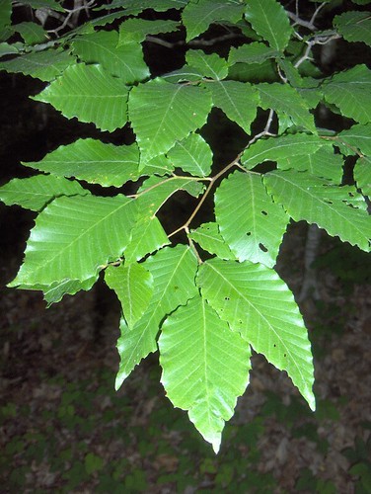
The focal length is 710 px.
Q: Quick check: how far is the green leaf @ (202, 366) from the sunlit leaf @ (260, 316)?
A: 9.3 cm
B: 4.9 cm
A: B: 4.9 cm
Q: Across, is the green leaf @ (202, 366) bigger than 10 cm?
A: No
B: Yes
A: A: No
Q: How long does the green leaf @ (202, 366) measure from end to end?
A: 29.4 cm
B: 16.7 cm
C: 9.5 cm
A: C: 9.5 cm
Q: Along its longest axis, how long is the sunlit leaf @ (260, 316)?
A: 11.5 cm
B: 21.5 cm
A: A: 11.5 cm
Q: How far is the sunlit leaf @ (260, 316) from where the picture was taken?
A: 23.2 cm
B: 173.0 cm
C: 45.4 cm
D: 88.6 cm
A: C: 45.4 cm
